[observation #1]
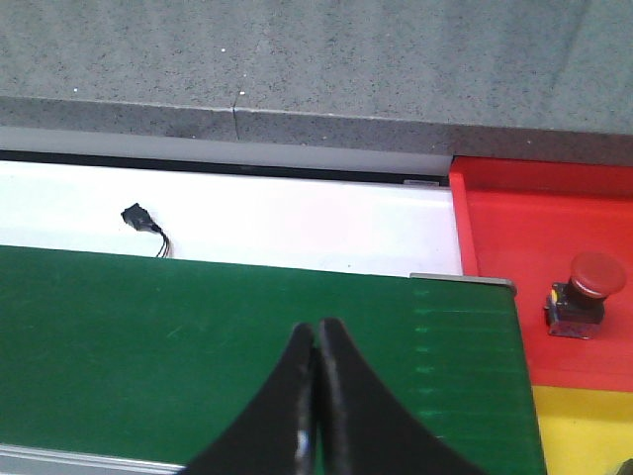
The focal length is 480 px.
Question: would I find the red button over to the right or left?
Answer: right

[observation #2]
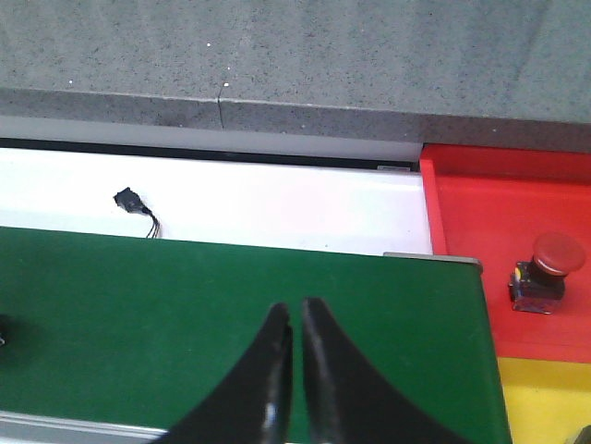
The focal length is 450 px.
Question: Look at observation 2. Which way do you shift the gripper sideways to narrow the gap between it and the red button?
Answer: right

